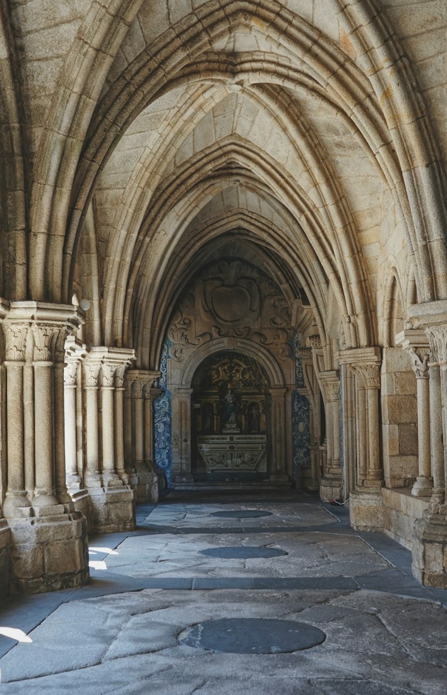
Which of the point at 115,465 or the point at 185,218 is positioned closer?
the point at 115,465

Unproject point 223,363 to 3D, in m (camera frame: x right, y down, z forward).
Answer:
(-0.01, 0.39, 19.55)

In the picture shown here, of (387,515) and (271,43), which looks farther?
(387,515)

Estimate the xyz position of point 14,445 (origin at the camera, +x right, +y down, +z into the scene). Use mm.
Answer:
(-1552, 730, 6023)

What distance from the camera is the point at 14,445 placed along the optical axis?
6.02 m

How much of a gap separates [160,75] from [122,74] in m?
0.37

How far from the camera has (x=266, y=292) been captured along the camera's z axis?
17709 mm

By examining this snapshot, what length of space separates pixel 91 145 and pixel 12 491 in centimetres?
271

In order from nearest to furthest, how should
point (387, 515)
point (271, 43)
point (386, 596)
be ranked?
point (386, 596), point (271, 43), point (387, 515)

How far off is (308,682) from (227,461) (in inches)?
613

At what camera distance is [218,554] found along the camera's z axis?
7.50 meters

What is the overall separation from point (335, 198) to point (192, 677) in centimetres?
671

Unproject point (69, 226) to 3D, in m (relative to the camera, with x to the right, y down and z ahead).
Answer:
(-1.20, -0.95, 6.34)

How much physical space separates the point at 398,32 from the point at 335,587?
164 inches

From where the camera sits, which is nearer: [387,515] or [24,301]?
[24,301]

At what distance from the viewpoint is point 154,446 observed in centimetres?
1753

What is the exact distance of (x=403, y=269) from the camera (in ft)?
26.7

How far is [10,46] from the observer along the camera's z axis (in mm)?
5710

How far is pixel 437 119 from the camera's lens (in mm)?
6204

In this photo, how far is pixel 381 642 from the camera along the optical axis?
434 cm

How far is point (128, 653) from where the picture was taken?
13.7 ft

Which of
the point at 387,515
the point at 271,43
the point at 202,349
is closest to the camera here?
the point at 271,43

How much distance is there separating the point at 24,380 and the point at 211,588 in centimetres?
208
